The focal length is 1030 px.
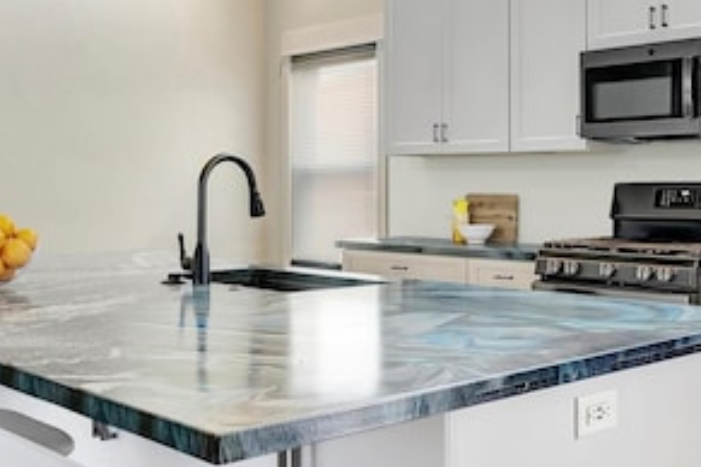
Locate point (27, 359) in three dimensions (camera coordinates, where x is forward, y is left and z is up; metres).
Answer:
(1.77, 0.54, -0.21)

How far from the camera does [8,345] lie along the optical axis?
1921mm

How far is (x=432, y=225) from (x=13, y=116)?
2.31 m

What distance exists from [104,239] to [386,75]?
188 cm

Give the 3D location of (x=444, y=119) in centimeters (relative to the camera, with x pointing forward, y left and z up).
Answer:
(500, -46, 56)

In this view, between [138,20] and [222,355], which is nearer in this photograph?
[222,355]

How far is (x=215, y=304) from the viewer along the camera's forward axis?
8.18 feet

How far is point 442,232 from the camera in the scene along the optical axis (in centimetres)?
554

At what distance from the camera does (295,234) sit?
21.4ft

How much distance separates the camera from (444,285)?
2748mm

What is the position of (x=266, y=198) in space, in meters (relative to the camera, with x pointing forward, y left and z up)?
(6.64, 0.54, 0.23)

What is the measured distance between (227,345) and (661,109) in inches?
105

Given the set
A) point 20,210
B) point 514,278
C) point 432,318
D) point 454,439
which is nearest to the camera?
point 454,439

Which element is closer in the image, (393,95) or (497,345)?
(497,345)

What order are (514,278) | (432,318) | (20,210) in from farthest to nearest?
(20,210) > (514,278) > (432,318)

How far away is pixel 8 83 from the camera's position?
5.55 metres

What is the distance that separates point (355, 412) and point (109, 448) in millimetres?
1237

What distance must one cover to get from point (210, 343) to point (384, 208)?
399 centimetres

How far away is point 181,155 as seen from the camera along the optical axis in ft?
20.5

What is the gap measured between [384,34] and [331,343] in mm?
3948

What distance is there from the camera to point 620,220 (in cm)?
452

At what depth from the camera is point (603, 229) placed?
4.67 metres

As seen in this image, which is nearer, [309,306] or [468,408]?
[468,408]
